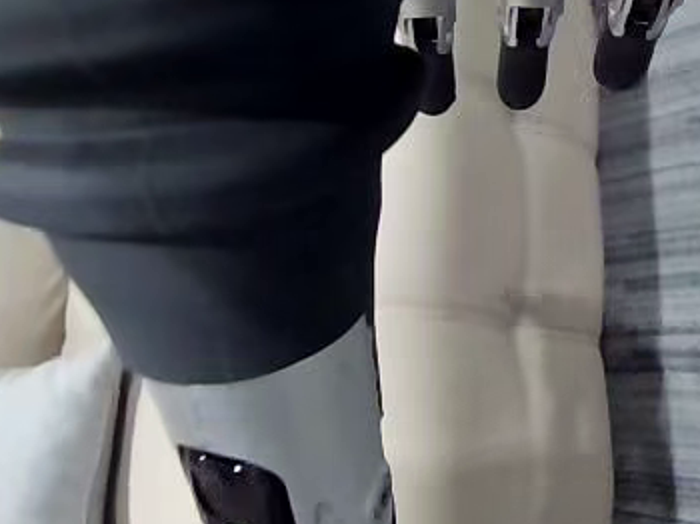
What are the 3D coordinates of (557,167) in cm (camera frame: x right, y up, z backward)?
(24.4, 11.2, -68.1)

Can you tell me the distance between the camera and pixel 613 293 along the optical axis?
0.655 metres

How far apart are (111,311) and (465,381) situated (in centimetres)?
47.3

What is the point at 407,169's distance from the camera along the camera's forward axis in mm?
515

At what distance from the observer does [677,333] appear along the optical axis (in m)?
0.601

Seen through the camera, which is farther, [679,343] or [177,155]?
[679,343]

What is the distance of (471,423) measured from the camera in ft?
1.680

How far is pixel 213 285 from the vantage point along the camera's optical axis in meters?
0.062

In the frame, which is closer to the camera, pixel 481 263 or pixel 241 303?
pixel 241 303

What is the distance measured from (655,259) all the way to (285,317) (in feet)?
2.153

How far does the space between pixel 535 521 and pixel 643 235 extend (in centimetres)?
32.2

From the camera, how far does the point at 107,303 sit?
6.7 centimetres

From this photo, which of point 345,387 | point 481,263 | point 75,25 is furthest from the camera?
point 481,263

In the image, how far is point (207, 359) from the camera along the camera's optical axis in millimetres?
66

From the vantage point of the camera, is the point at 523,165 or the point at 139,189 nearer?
the point at 139,189

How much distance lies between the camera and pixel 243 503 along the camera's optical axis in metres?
0.075

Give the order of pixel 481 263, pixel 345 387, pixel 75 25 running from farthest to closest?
pixel 481 263 → pixel 345 387 → pixel 75 25

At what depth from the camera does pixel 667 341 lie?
0.605 m

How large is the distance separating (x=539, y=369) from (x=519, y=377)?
3.3cm

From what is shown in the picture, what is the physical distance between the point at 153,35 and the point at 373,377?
48 millimetres

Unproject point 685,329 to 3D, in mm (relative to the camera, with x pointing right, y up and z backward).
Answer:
(349, -71, -596)

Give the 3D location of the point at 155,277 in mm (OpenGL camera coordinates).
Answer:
(-19, -1, -62)

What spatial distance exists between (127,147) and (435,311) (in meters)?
0.458
